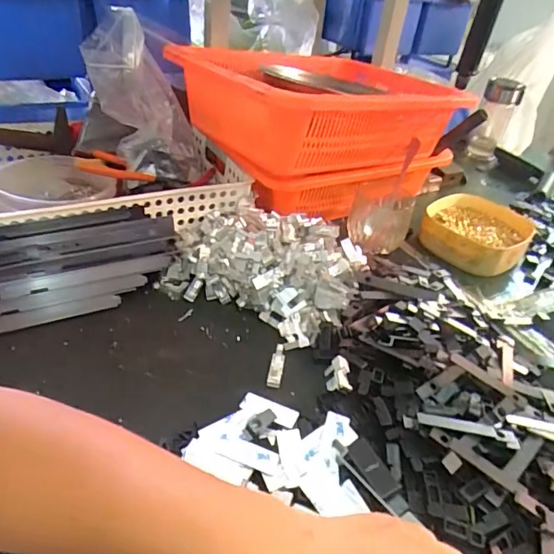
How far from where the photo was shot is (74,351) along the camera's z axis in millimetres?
473

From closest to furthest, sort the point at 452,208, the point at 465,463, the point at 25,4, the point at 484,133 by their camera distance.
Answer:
the point at 465,463, the point at 25,4, the point at 452,208, the point at 484,133

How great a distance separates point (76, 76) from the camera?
659mm

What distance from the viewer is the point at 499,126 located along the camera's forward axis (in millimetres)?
1030

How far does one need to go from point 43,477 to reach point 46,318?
0.835 feet

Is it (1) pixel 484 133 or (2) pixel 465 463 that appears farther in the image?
(1) pixel 484 133

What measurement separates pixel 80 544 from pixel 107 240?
0.33m

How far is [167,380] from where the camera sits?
460 mm

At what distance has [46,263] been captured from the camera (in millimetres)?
493

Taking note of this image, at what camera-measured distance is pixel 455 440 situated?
400 millimetres

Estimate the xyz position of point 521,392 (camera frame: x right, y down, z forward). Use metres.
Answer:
(0.239, 0.112, 0.465)

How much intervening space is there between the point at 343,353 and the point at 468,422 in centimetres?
12.8

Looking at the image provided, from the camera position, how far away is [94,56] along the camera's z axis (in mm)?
552

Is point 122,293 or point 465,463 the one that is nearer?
point 465,463

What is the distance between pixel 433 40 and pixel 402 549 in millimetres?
1134

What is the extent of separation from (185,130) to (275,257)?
29.2cm

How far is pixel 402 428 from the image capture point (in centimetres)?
41.4

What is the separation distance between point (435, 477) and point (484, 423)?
2.82 inches

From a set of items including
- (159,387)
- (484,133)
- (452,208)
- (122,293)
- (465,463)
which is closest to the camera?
(465,463)

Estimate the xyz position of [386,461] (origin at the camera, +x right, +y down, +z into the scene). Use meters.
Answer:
(0.091, 0.153, 0.396)

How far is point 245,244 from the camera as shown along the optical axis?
1.778 feet

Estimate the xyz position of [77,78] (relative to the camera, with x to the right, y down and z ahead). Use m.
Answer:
(-0.278, -0.277, 0.664)

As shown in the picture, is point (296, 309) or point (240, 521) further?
point (296, 309)
